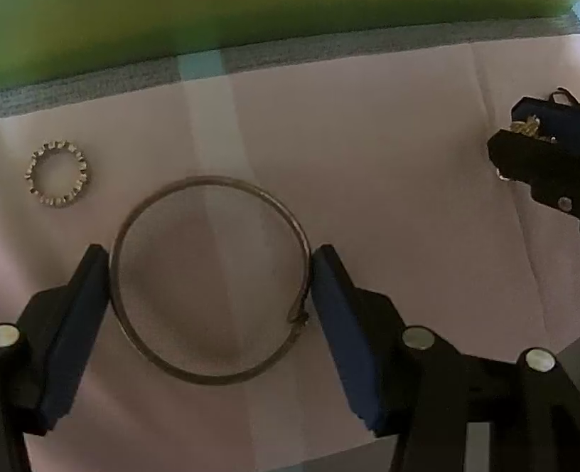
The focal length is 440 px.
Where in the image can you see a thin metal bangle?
(210, 275)

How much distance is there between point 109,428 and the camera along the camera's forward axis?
121mm

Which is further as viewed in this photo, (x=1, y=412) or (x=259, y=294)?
(x=259, y=294)

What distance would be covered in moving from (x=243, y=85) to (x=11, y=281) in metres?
0.101

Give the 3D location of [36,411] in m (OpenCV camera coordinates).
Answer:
(-0.041, 0.033, 0.063)

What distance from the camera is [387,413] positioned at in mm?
74

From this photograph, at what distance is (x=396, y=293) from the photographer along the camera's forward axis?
14.4cm

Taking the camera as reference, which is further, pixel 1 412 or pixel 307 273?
pixel 307 273

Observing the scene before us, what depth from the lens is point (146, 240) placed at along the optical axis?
0.130 m

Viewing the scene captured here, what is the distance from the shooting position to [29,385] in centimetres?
6.6

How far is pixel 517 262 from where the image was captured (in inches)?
6.11

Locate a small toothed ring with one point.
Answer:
(60, 174)

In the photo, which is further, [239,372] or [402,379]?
[239,372]

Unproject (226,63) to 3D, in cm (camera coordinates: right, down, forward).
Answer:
(-2.1, -5.9, 14.0)

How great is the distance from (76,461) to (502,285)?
159 mm

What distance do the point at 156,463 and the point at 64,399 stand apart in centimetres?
6.3

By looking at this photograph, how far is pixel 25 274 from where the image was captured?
12.0cm

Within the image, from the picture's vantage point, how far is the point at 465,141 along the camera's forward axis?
0.510 feet
